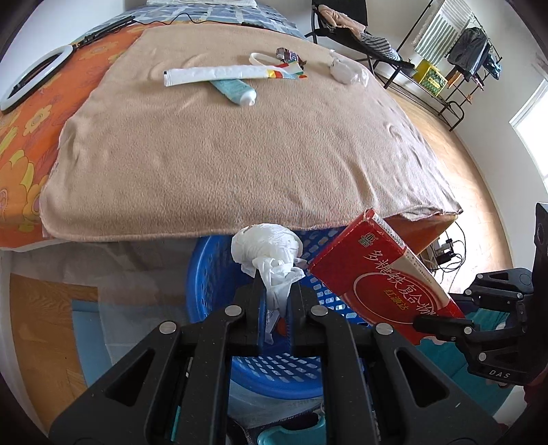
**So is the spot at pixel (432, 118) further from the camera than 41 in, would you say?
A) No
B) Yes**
B)

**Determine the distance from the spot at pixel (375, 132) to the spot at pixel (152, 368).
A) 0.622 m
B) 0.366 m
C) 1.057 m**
B)

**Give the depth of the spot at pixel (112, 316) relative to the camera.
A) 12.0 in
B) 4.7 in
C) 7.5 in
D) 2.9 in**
A)

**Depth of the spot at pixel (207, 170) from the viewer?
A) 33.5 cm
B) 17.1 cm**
B)

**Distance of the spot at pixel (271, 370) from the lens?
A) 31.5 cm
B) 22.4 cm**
B)

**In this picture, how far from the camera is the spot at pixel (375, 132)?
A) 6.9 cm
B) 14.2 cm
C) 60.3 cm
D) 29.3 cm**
D)

